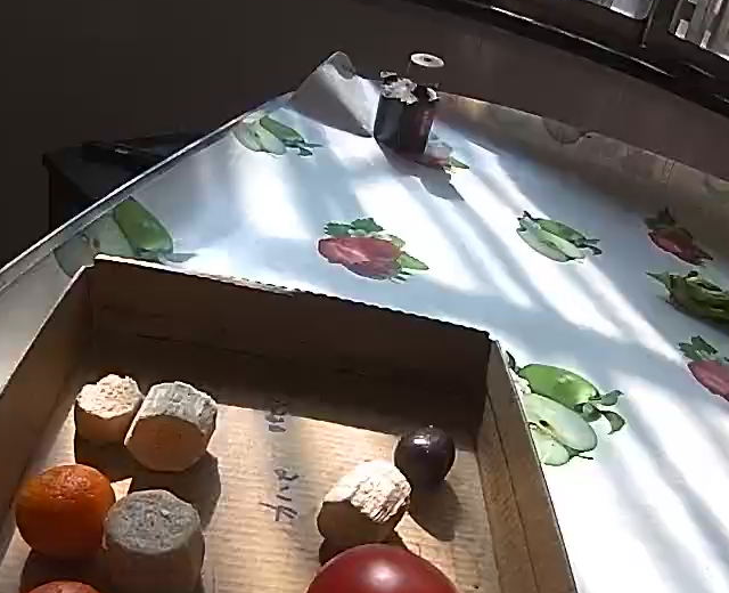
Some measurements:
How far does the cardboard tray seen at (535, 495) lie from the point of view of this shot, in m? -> 0.255 meters, roughly.
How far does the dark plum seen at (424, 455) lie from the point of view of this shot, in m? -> 0.282 meters, roughly.
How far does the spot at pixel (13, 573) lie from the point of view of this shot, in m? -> 0.205 meters, roughly.
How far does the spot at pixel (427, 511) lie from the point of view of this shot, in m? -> 0.278 meters, roughly.
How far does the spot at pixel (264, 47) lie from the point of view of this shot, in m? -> 1.382 meters, roughly.
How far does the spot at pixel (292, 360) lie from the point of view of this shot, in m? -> 0.340 meters, roughly.
